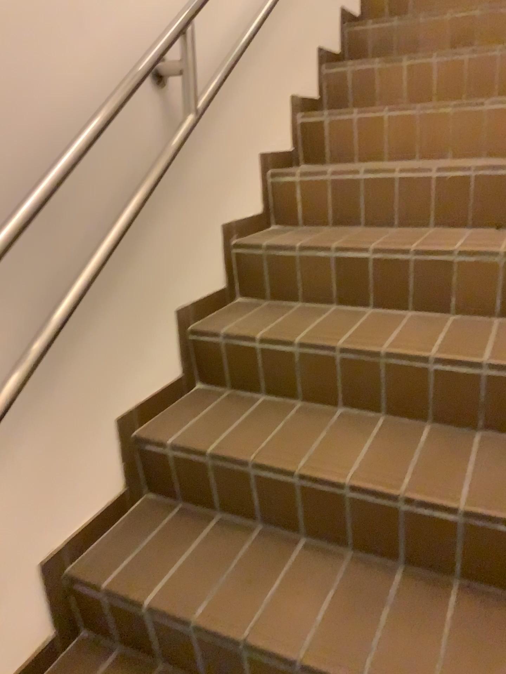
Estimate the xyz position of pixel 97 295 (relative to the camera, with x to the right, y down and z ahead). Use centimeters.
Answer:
(-33, -7, 121)

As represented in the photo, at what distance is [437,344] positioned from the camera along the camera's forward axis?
1285 mm

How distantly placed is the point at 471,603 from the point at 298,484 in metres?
0.38

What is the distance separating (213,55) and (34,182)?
2.48 feet

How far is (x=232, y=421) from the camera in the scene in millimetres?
1387

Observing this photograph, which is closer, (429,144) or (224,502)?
(224,502)

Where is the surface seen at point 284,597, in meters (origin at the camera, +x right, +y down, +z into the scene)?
(0.06, 0.51, 1.08)

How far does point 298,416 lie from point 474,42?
5.47ft

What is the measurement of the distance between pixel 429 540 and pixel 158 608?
21.1 inches

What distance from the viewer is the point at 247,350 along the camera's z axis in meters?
1.47

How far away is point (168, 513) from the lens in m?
1.33

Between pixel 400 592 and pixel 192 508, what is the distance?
51 cm

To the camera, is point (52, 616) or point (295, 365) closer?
point (52, 616)

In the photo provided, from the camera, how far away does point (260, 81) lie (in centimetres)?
181

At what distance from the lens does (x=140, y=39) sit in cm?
126

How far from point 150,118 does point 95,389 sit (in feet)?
2.08

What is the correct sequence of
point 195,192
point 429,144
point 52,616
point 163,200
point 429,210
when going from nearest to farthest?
point 52,616 → point 163,200 → point 195,192 → point 429,210 → point 429,144

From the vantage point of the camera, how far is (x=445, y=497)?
3.42ft

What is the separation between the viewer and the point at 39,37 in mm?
1007

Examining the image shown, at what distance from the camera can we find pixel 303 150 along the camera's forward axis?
2.08 metres

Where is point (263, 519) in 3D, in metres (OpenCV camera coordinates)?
(0.03, 0.42, 1.26)

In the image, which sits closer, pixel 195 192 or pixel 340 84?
pixel 195 192

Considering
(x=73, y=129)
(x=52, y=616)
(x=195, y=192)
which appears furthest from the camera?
(x=195, y=192)
